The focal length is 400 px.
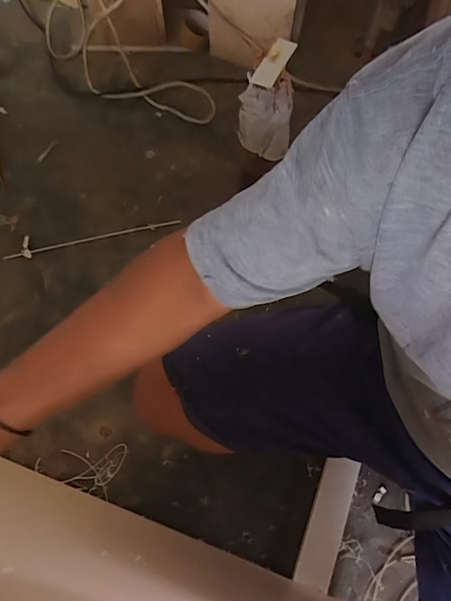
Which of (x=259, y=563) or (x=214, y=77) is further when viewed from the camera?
(x=214, y=77)

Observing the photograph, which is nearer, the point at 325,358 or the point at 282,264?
the point at 282,264

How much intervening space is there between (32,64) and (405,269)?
1166 mm

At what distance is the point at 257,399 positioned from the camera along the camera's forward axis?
477mm

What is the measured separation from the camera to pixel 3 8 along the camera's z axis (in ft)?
3.878

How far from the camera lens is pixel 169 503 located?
722mm

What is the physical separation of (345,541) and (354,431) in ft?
1.190

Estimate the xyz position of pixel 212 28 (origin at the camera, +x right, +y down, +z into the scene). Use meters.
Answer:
(-0.034, -0.696, 1.057)

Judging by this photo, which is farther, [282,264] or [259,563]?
[259,563]

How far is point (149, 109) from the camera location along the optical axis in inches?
42.64

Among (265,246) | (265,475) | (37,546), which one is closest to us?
(265,246)

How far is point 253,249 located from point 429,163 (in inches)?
4.97

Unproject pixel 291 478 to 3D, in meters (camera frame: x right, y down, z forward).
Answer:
(0.125, 0.335, 0.741)

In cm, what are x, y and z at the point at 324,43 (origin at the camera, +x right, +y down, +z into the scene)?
(28.2, -72.6, 116.0)

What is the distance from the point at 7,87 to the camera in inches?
42.22

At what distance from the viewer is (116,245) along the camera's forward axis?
907mm

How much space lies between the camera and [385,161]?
8.73 inches

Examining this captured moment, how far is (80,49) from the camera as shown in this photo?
1145 mm

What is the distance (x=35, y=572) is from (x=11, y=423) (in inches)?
6.86

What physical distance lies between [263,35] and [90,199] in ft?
2.117

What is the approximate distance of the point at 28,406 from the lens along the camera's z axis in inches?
11.29

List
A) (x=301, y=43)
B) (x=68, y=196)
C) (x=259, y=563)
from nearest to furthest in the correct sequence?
1. (x=259, y=563)
2. (x=68, y=196)
3. (x=301, y=43)

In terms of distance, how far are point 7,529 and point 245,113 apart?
72.8cm
